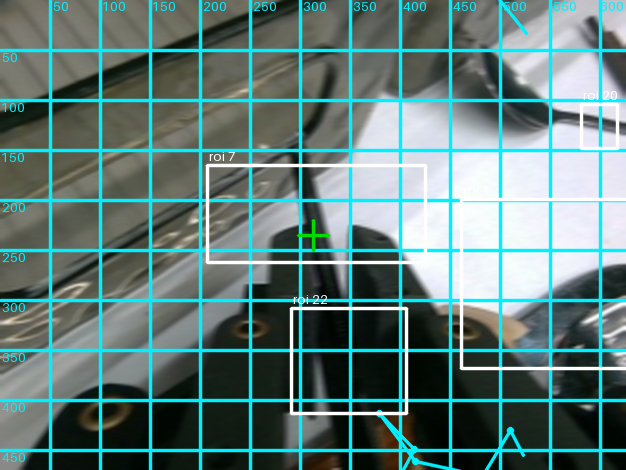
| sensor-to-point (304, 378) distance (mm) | 75 |
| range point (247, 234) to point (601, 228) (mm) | 135 |
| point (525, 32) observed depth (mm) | 211 |
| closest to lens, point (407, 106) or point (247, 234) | point (247, 234) |
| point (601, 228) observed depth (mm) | 167 |
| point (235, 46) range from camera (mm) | 68 |
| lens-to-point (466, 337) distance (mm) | 70 |
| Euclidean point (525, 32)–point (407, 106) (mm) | 88 |
